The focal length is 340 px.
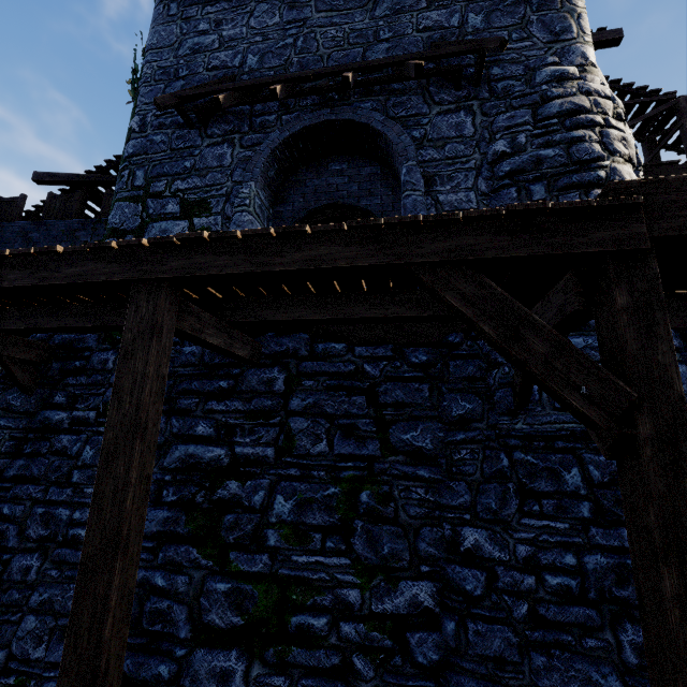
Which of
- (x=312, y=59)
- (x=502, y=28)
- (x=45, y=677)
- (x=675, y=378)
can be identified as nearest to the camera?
(x=675, y=378)

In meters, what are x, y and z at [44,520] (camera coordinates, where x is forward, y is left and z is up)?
(4.96, 4.31, -2.55)

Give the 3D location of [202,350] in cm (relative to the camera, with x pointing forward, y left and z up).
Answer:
(577, 237, -12)

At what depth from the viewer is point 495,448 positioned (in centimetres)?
444

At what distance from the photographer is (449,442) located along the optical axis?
4.59 metres

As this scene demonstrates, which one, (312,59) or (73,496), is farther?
(312,59)

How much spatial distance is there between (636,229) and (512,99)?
521 centimetres

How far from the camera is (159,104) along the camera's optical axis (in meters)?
6.56

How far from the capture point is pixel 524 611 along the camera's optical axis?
366 centimetres

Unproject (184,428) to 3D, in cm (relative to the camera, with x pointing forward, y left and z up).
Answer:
(519, 241, -129)

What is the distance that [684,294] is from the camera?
426 cm

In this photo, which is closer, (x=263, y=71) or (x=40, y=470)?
(x=40, y=470)

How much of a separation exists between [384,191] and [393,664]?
755 cm

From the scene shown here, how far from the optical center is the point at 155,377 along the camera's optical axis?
304 cm

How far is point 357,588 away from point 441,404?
2.51 metres

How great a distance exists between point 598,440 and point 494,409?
2.20 m

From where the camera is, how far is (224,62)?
7.80m

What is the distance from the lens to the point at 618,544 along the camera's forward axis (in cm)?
369

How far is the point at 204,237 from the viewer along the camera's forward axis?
10.1ft

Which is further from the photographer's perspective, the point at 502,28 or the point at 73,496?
the point at 502,28

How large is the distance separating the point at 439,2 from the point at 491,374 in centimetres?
777

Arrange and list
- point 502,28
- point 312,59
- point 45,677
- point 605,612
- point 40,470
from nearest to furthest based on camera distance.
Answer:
point 605,612
point 45,677
point 40,470
point 502,28
point 312,59

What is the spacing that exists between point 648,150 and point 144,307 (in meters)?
16.0
